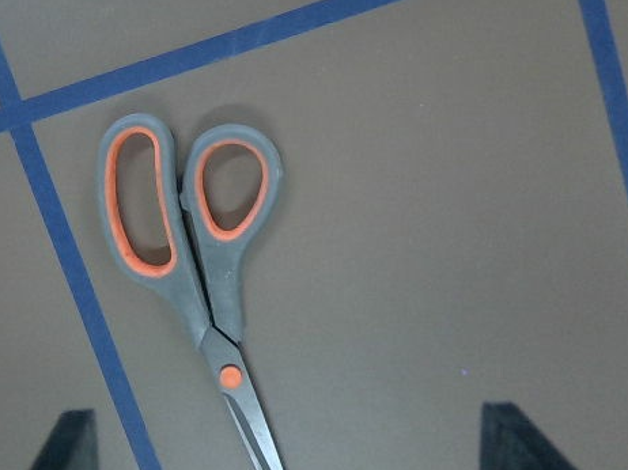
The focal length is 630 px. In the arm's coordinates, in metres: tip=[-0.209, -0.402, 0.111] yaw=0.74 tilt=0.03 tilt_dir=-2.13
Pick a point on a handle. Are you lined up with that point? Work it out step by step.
Handle: at (173, 280)
Where the gripper would land: (275, 296)
Error right in the picture ≈ -0.043 m
Error up in the picture ≈ 0.011 m
Picture right, in the arm's axes = (cos(yaw), sin(yaw)) = (cos(0.74), sin(0.74)) = (0.738, 0.674)
Picture up, in the arm's axes = (-sin(yaw), cos(yaw)) = (-0.674, 0.738)
Move = error right × picture right + error up × picture up = -0.043 × (0.738, 0.674) + 0.011 × (-0.674, 0.738) = (-0.039, -0.021) m
New position = tip + move = (-0.209, -0.402) + (-0.039, -0.021) = (-0.248, -0.423) m
Distance to move = √((-0.039)² + (-0.021)²) = 0.044 m
Lined up (within 0.02 m)? 0.044 ≥ 0.02, so no
